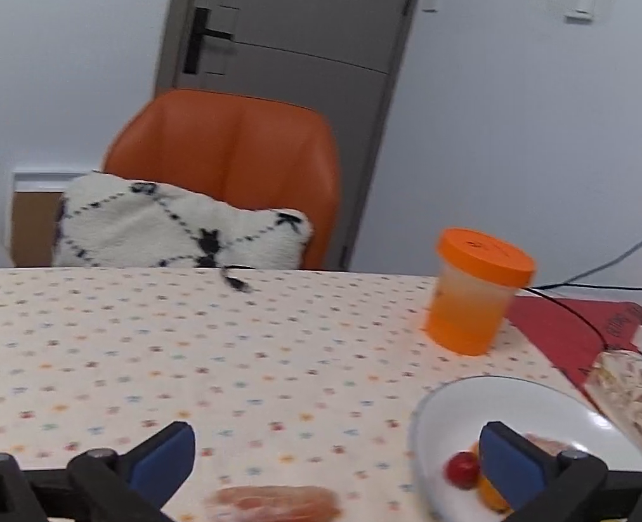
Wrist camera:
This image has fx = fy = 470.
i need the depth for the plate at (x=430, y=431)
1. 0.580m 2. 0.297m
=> 2. 0.297m
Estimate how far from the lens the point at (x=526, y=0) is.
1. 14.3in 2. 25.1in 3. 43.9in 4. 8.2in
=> 3. 43.9in
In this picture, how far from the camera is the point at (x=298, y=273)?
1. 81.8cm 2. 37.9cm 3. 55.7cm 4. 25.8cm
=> 3. 55.7cm
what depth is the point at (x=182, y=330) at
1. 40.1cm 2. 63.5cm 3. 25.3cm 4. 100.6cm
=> 1. 40.1cm
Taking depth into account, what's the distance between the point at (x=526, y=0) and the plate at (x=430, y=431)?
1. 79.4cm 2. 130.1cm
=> 2. 130.1cm
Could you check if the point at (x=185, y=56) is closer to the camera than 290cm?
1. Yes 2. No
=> 1. Yes
